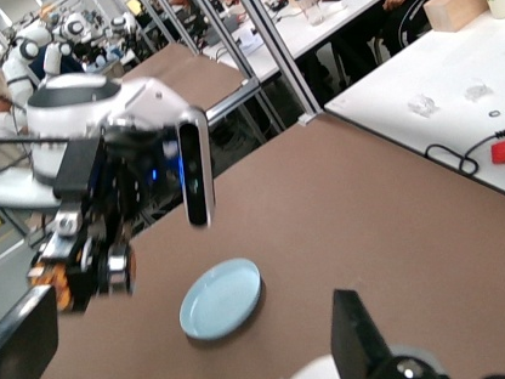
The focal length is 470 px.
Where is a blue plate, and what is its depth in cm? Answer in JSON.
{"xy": [221, 298], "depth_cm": 94.0}
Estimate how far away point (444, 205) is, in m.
0.823
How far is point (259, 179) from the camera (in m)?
1.280
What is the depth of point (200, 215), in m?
0.448
